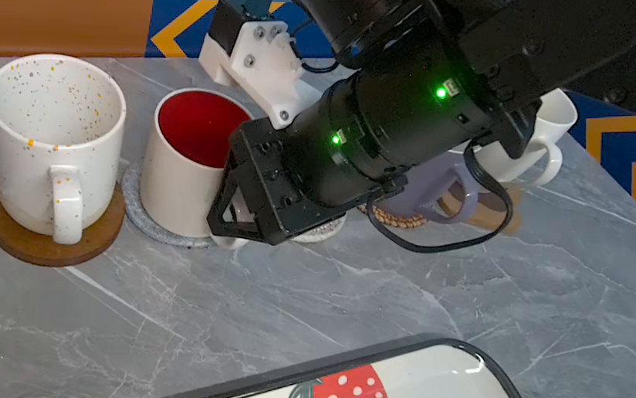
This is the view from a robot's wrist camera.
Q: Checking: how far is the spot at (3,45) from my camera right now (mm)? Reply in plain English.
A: In this image, the depth of the spot at (3,45) is roughly 495 mm.
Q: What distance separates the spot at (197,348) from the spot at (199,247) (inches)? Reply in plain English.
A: The direct distance between the spot at (197,348) and the spot at (199,247) works out to 3.4 in.
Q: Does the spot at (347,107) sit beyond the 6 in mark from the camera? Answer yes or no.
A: Yes.
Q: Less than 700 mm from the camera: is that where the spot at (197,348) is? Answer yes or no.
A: Yes.
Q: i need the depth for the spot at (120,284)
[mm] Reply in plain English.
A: The spot at (120,284) has a depth from the camera of 369 mm.
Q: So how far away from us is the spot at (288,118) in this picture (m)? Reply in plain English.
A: In this image, the depth of the spot at (288,118) is roughly 0.318 m.
